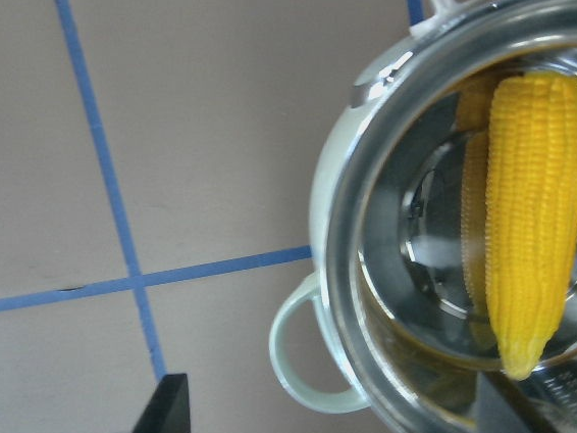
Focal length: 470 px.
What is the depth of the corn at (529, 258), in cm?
25.9
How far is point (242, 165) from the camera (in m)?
0.343
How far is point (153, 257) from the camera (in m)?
0.358
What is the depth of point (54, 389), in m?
0.381
